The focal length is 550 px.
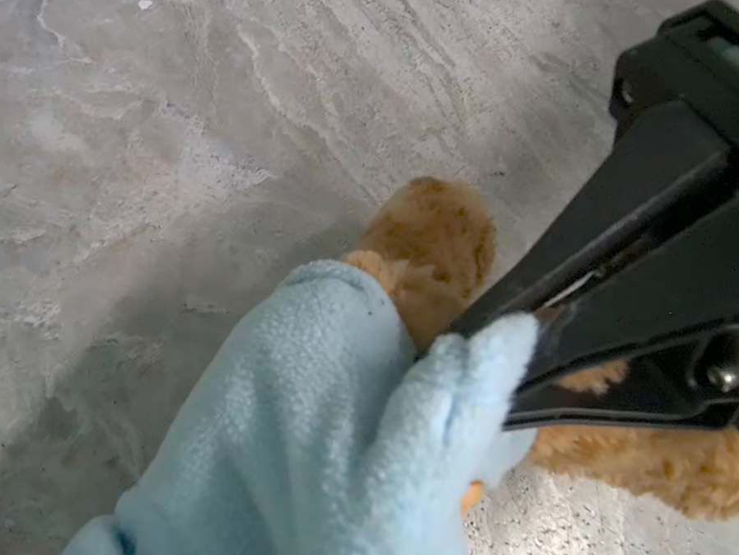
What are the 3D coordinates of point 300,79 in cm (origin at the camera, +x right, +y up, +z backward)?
(-4.4, 11.1, -34.7)

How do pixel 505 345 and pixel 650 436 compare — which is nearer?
pixel 505 345

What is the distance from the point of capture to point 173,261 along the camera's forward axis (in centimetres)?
27.6

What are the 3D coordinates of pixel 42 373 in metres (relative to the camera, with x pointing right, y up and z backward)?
(-0.148, -0.041, -0.239)

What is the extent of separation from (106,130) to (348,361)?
9.46 inches

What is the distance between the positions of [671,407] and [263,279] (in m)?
0.194

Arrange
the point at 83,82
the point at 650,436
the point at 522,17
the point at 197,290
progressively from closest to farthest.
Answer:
the point at 650,436 < the point at 197,290 < the point at 83,82 < the point at 522,17

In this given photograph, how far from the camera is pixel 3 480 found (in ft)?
0.712

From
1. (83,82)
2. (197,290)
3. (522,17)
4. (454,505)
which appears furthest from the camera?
(522,17)

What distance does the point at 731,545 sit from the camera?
0.273 meters

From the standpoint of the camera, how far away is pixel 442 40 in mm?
387

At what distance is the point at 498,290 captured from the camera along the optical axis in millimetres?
129

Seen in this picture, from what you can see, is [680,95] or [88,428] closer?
[680,95]

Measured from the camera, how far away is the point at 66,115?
0.988 ft

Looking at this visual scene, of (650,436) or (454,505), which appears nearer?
(454,505)

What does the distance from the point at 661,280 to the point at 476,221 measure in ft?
0.280

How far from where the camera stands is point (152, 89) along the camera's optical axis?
1.051 feet

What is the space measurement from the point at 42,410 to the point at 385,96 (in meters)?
0.252

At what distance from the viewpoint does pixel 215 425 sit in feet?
0.424

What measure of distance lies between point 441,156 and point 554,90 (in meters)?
0.104

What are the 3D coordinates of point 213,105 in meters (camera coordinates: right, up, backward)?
(-0.091, 0.091, -0.324)

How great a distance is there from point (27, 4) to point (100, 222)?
0.151 meters

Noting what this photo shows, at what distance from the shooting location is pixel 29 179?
0.918ft
